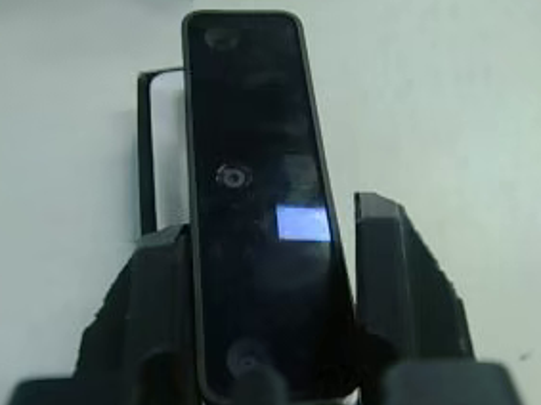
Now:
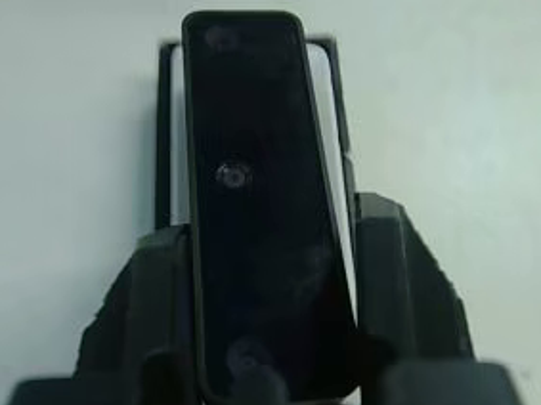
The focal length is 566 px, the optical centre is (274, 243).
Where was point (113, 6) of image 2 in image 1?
[98, 54]
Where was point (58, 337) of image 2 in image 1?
[58, 360]
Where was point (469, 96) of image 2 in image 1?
[437, 98]
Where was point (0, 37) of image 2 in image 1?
out of view
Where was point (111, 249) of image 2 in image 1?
[105, 274]
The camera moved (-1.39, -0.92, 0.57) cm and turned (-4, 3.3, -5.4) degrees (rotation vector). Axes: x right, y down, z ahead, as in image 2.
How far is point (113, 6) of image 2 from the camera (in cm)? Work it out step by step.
In image 1: (98, 54)
Lens distortion: small
Corrected for the turn = (98, 54) rotated by (4, -3.3, 5.4) degrees = (78, -13)
Disparity in x = 78 - 113 = -35 px
Pixels from centre = 78 - 274 = -196 px
Depth = (focal length · move right - pixels from centre · move ahead) / disparity = (566 · (-1.39) - (-196) · 0.57) / (-35) = (-786.74 - (-111.72)) / (-35) = -675.02 / (-35) = 19.3 cm
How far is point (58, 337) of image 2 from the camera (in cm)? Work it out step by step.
In image 1: (58, 360)
Lens distortion: small
Corrected for the turn = (58, 360) rotated by (4, -3.3, 5.4) degrees = (14, 299)
Disparity in x = 14 - 58 = -44 px
Pixels from centre = 14 - 274 = -260 px
Depth = (focal length · move right - pixels from centre · move ahead) / disparity = (566 · (-1.39) - (-260) · 0.57) / (-44) = (-786.74 - (-148.2)) / (-44) = -638.54 / (-44) = 14.5 cm
